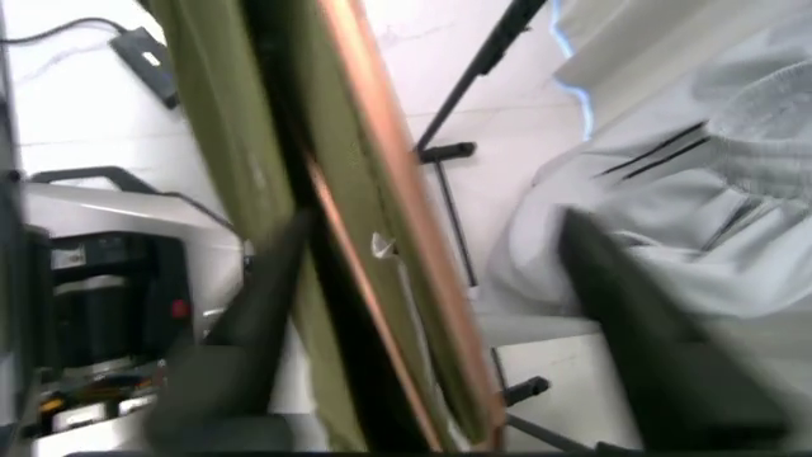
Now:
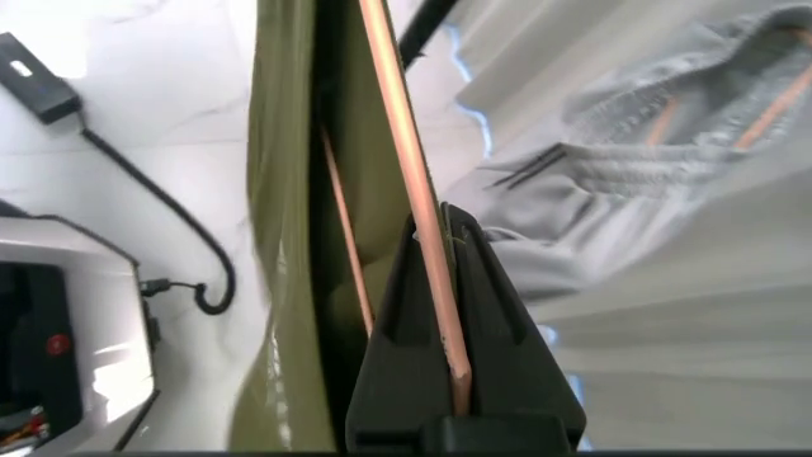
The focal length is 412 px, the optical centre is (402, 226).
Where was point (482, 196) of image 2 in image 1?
[591, 185]
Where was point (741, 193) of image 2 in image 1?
out of view
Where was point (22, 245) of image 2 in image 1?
[152, 219]
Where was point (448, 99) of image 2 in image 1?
[546, 76]
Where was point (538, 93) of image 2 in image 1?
[653, 66]
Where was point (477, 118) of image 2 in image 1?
[578, 96]
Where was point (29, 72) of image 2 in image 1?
[158, 62]
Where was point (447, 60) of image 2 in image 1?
[546, 32]
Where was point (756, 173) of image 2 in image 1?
out of view
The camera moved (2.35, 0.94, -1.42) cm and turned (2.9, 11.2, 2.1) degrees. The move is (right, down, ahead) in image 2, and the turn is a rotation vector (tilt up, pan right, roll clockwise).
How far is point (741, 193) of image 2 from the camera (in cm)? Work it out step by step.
Same point in image 1: out of view, so can't triangulate
Depth ≈ 85.9 cm
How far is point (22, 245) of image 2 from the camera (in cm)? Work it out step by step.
Same point in image 1: (152, 219)
Lens distortion: small
With the camera's turn undone = (152, 219) rotated by (-2.9, -11.2, -2.1) degrees = (25, 253)
Shift in y = 253 − 245 = 8 px, too small to triangulate
Depth ≈ 67.6 cm
